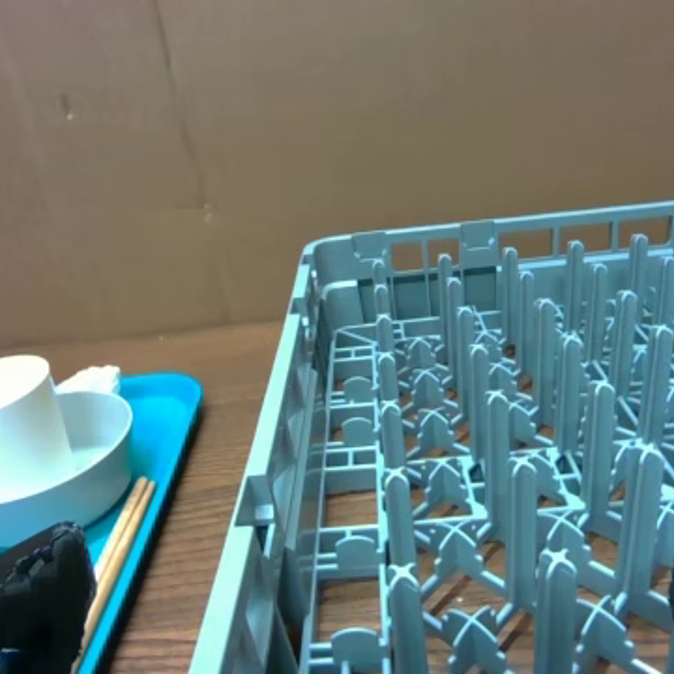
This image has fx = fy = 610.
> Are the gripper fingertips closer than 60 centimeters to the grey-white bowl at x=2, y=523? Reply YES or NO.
YES
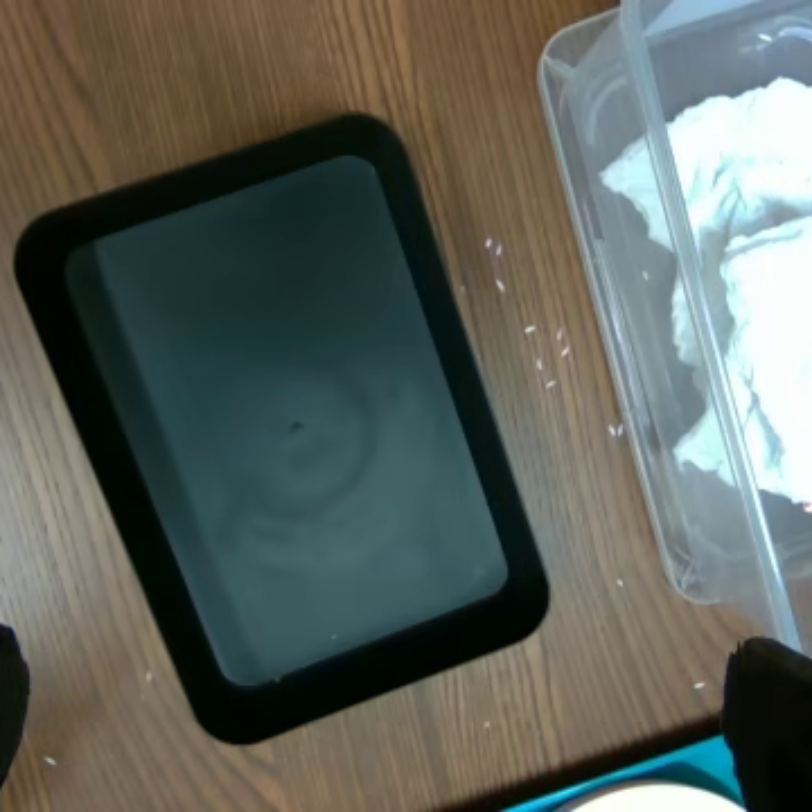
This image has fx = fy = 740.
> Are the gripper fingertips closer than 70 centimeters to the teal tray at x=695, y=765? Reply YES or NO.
YES
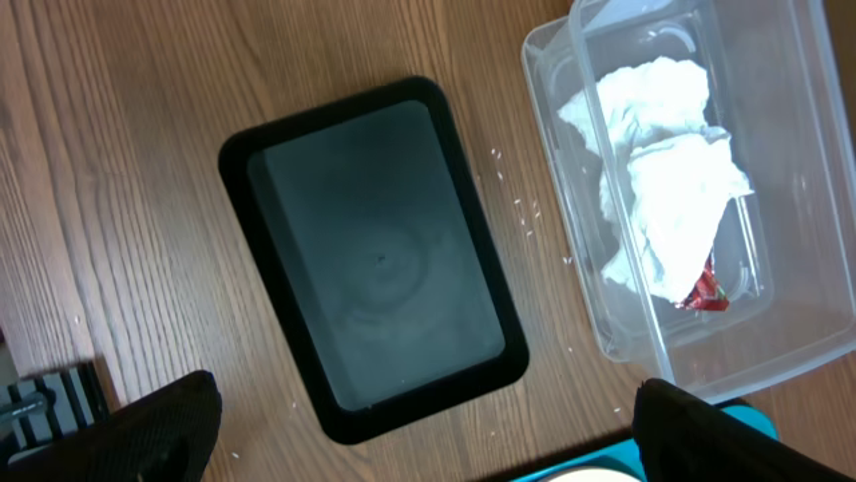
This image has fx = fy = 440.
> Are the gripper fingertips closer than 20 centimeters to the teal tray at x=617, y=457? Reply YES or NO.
NO
